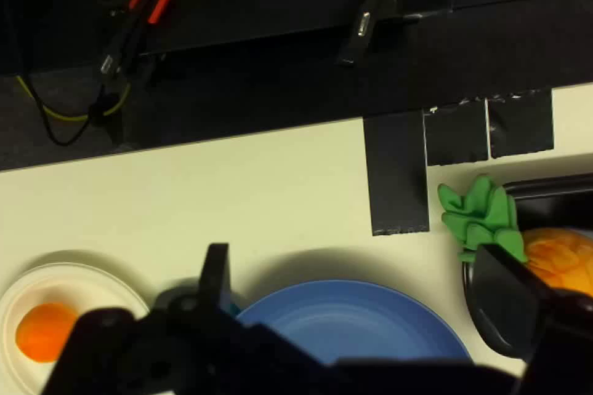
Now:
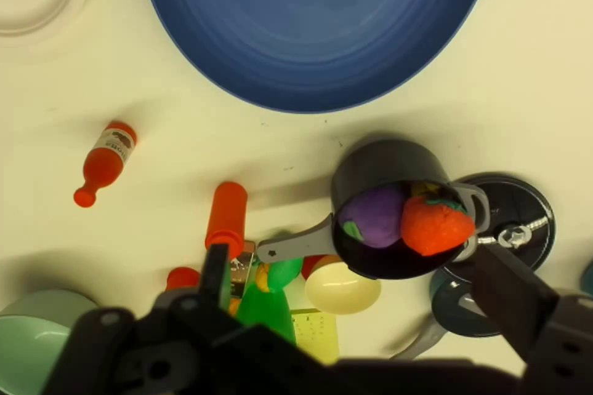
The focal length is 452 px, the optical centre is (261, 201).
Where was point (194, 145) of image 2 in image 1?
out of view
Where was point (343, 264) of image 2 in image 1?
out of view
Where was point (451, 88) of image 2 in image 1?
out of view
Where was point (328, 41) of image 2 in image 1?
out of view
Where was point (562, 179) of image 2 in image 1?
out of view
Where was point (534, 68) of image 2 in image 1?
out of view
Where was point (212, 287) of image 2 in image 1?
on the gripper
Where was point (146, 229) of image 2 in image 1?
out of view
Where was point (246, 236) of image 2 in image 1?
out of view
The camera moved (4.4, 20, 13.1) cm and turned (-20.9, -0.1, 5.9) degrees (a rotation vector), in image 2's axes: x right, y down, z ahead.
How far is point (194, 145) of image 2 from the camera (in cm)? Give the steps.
Match in image 1: out of view, so can't triangulate
Estimated depth ≈ 45.0 cm
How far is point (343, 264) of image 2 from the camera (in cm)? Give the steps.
Match in image 1: out of view, so can't triangulate
Estimated depth ≈ 47.5 cm
